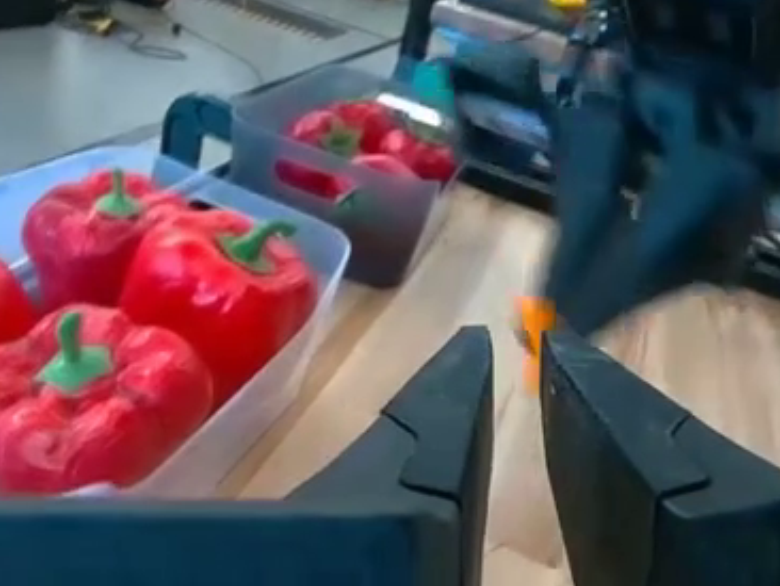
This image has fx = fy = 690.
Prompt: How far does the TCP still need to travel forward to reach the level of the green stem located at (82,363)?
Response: 8.4 centimetres.

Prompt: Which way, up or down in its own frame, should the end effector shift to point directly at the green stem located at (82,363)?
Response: Shift down.

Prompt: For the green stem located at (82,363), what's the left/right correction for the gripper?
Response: Estimate: 12.3 centimetres to the left.

